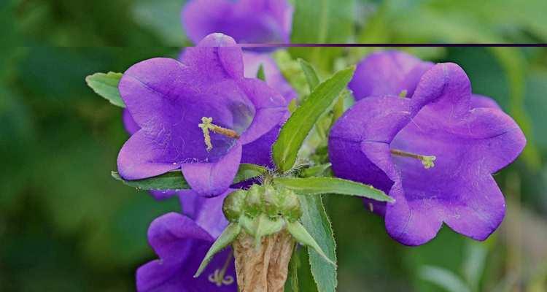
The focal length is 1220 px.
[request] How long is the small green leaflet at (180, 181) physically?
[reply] 0.041 meters
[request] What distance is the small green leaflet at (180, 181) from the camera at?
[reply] 0.328 meters
